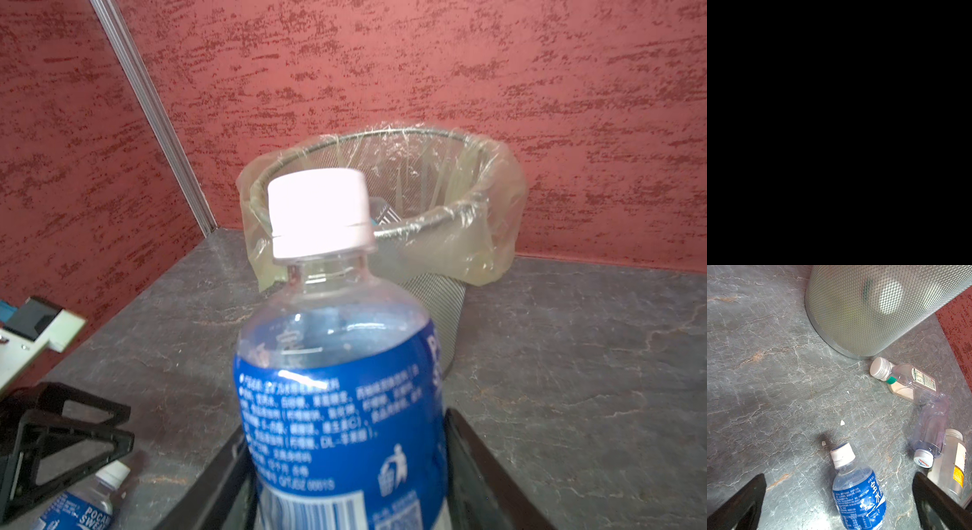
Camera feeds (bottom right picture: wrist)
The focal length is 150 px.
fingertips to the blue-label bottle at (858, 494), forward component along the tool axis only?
Roughly 4.7 cm ahead of the tips.
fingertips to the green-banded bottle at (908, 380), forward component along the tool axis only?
Roughly 22.9 cm ahead of the tips.
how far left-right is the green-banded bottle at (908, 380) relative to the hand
From here, 14.9 cm to the right.
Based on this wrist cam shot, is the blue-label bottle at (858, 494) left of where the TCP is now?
No
